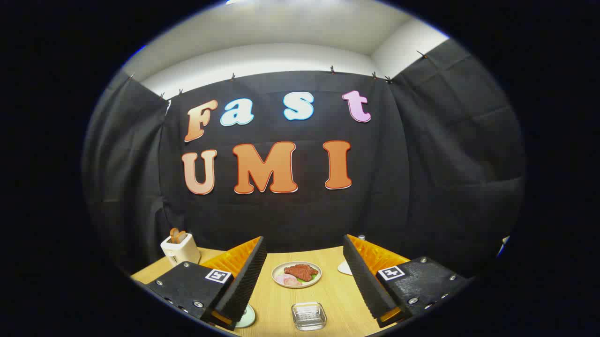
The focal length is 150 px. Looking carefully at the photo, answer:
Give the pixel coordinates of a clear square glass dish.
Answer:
(309,315)

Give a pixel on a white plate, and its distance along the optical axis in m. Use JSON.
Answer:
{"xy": [345, 267], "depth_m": 0.508}

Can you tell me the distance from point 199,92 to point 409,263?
139.5 centimetres

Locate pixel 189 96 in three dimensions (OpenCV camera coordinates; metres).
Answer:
(-0.915, -0.715, 0.797)

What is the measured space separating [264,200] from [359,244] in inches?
29.28

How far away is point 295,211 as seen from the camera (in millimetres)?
818

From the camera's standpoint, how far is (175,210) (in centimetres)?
76.7

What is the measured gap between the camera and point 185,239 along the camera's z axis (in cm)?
47.2

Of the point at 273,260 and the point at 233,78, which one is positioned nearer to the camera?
the point at 273,260

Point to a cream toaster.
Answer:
(180, 249)

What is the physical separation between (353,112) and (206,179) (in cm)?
103.5

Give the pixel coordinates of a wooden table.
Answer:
(337, 295)

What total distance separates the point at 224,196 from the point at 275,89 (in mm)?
836

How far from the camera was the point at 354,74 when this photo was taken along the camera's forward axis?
910 mm

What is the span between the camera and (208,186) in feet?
2.610

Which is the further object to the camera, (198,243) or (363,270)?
(198,243)

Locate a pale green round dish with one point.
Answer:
[246,317]

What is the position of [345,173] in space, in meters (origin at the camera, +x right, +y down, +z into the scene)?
(0.238, -0.009, 0.856)

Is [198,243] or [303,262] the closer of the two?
[303,262]

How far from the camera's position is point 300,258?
2.102 ft

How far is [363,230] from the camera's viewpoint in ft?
2.829

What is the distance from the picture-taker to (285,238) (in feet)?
2.635
